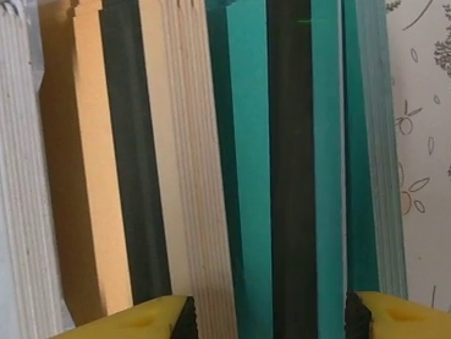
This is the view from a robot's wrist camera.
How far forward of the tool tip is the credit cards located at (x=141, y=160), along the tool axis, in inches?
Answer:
0.9in.
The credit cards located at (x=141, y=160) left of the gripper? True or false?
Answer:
True.
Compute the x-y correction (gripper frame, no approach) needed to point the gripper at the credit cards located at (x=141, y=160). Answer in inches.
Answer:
1.1in left / 0.9in up.
